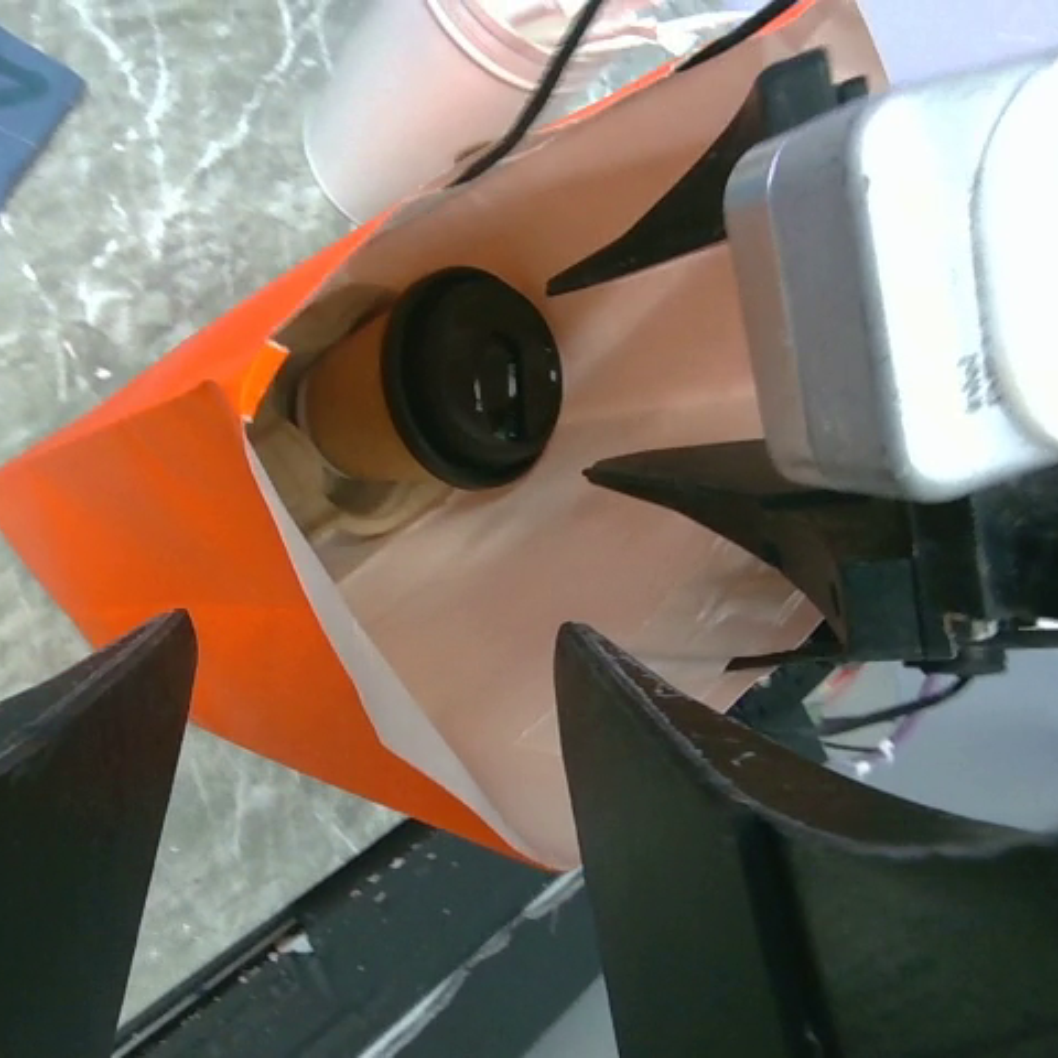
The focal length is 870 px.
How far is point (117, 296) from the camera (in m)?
0.411
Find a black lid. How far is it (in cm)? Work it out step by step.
Position in the image: (470, 364)
Edges: (471, 270), (471, 488)
Apparent size = 488 - 270 = 218 px
True size ≈ 8.5 cm
Distance = focal length * true size / apparent size = 870 * 8.5 / 218 = 33.9 cm
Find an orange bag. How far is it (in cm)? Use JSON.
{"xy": [344, 651], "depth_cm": 18.6}
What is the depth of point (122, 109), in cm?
43.2
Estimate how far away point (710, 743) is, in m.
0.092
